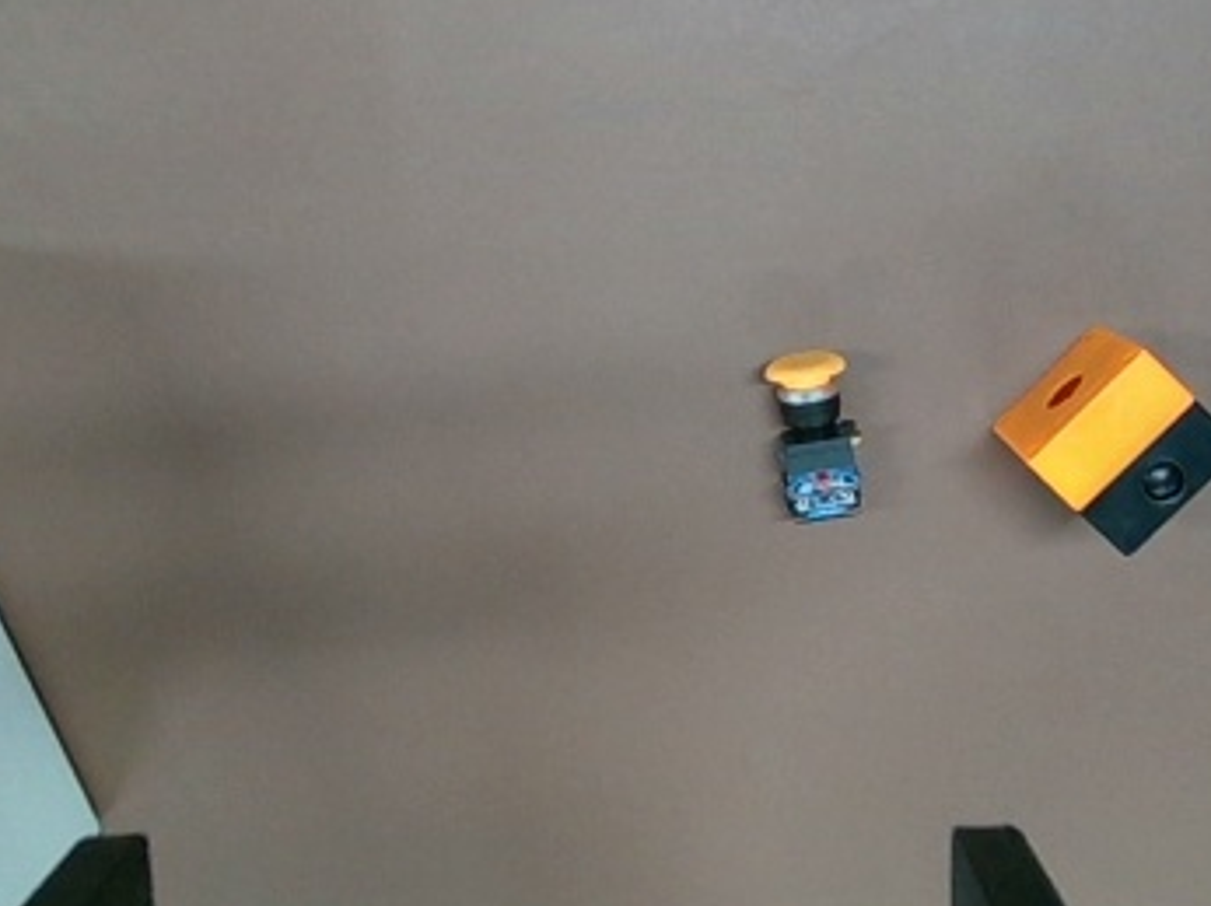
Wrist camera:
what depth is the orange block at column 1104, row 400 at About 58.5 centimetres.
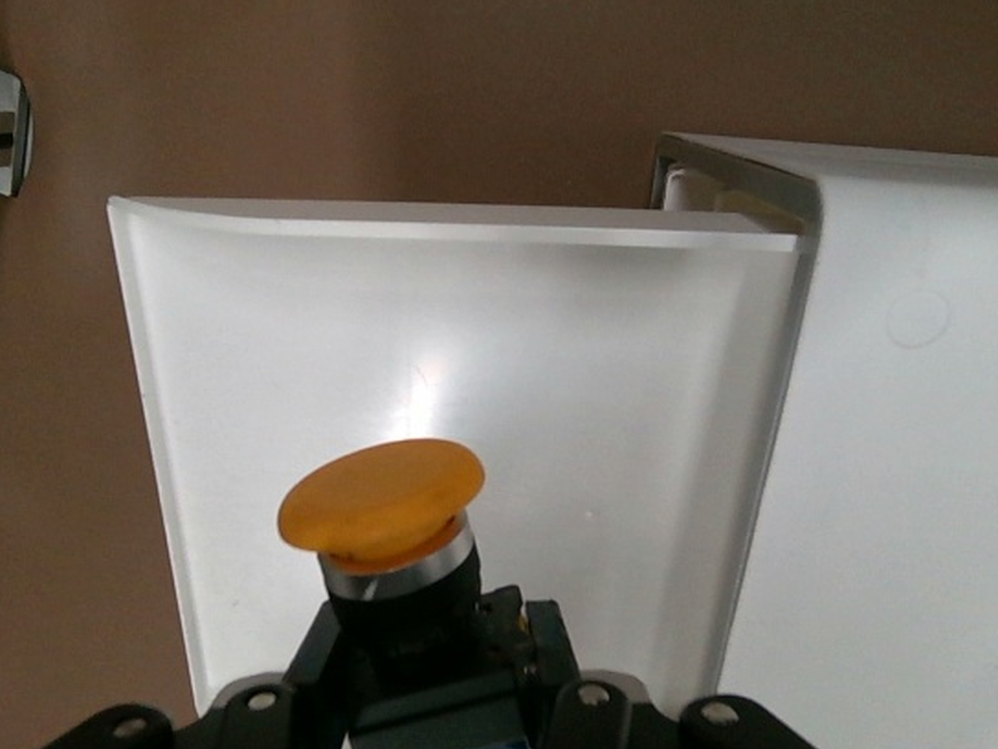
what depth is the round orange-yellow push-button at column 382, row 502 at About 12.7 centimetres.
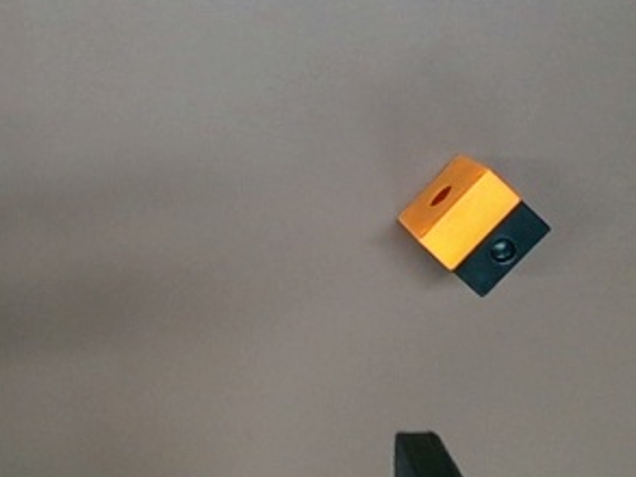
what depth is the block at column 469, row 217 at About 59.1 centimetres.
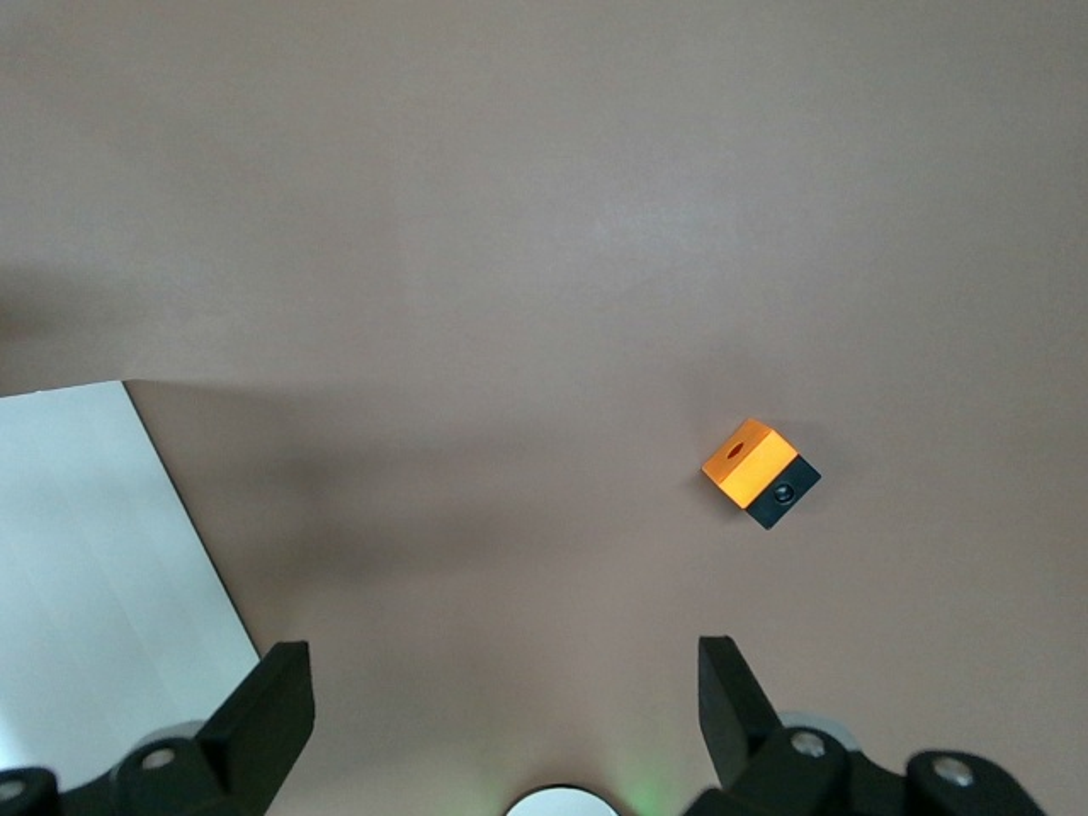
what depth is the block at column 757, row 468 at About 59.1 centimetres.
